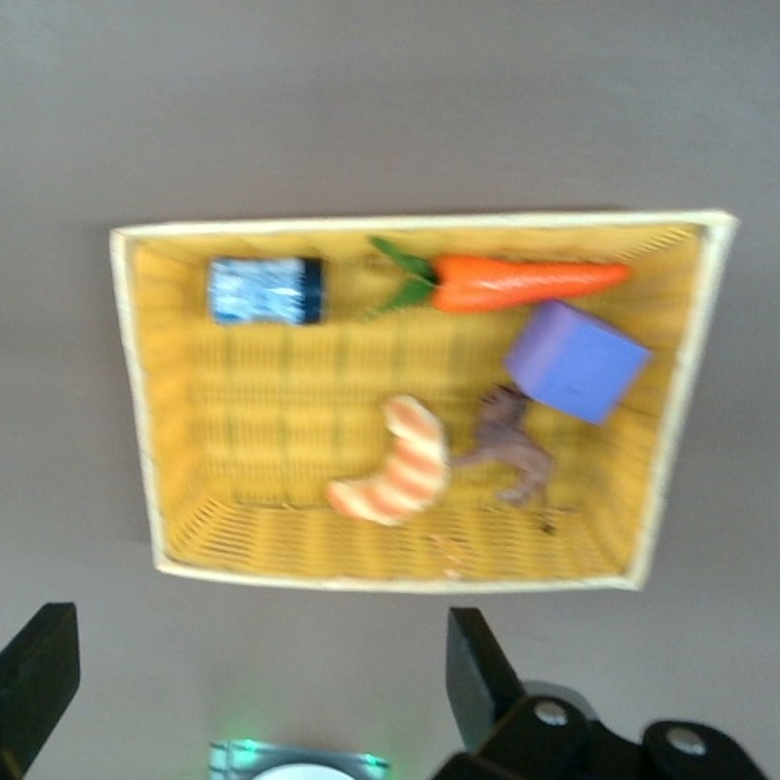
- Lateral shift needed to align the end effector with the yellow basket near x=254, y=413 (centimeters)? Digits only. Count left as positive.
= 3.2
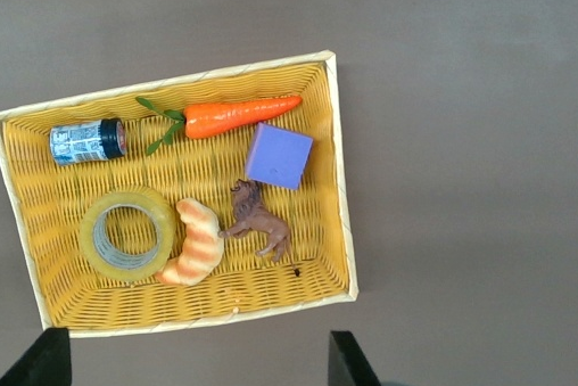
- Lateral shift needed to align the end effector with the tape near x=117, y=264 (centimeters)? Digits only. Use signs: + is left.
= 12.6
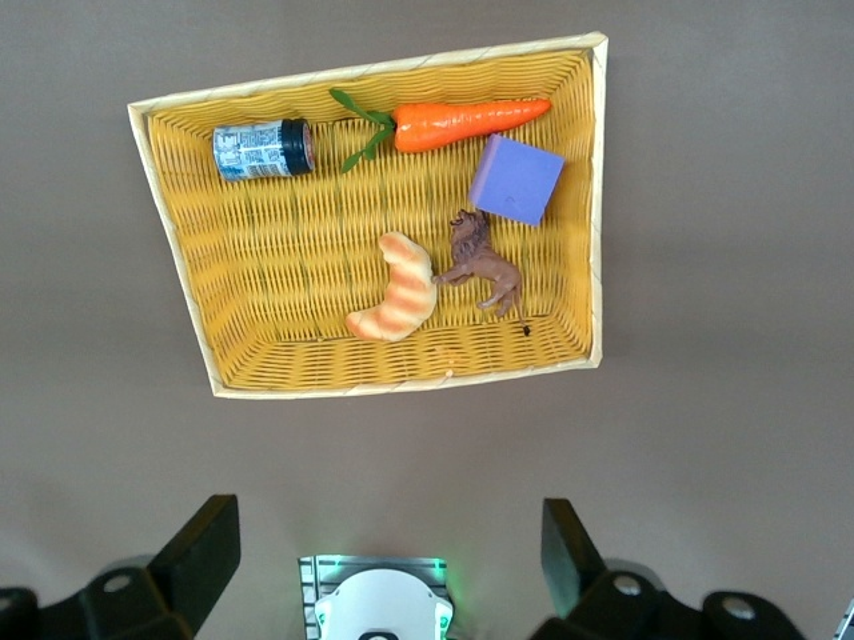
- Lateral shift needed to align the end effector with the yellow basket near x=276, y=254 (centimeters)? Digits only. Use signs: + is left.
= 14.1
